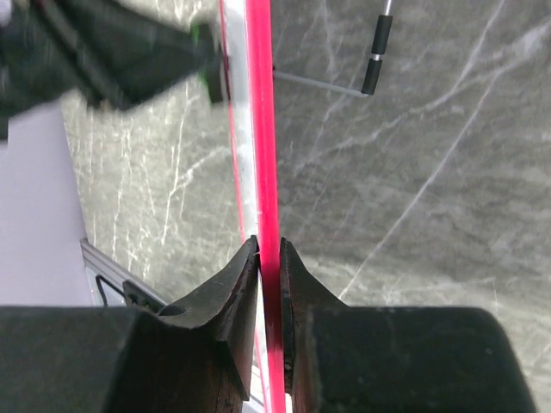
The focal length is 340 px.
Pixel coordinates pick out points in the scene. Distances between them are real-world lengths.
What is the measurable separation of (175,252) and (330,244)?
0.300 meters

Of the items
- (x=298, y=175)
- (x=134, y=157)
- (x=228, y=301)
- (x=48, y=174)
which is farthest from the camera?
(x=48, y=174)

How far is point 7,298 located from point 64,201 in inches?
9.33

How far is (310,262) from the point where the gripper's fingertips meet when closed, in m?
0.233

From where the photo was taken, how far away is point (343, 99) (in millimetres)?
296

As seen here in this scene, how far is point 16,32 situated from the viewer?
0.740 feet

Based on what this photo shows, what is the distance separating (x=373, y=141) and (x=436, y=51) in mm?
82

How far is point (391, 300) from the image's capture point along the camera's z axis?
32.6 cm

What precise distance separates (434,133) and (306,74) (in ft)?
0.413

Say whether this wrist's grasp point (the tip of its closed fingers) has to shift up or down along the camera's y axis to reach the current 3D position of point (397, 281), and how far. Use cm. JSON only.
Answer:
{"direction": "down", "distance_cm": 5.4}

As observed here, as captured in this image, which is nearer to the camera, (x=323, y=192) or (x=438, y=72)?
(x=438, y=72)

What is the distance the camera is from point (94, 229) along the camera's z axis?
2.403ft

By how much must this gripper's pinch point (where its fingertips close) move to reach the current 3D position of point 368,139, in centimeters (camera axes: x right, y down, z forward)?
(8.0, -7.5, 14.3)

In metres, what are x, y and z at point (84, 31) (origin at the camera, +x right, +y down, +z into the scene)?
(-0.131, -0.115, 0.222)

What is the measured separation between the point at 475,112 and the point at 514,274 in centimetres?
12.5

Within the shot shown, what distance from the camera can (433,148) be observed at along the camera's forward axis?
0.262 metres

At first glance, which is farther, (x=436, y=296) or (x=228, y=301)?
(x=436, y=296)

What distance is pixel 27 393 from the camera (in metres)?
0.030

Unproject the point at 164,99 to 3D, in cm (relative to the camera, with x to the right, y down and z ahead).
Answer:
(-15.8, -14.1, 45.0)

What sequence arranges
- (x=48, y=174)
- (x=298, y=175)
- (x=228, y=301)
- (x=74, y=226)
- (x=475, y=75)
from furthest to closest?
(x=74, y=226)
(x=48, y=174)
(x=298, y=175)
(x=475, y=75)
(x=228, y=301)

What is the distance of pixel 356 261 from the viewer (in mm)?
337

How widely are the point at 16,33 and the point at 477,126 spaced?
1.065 feet

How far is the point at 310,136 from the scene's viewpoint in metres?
0.328

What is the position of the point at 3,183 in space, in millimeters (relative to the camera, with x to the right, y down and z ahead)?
(-539, -41, 645)

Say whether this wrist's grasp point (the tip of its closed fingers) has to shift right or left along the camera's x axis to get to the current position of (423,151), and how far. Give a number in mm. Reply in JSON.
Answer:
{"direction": "right", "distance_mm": 118}

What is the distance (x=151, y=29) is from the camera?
23.4 cm

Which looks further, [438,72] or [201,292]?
[438,72]
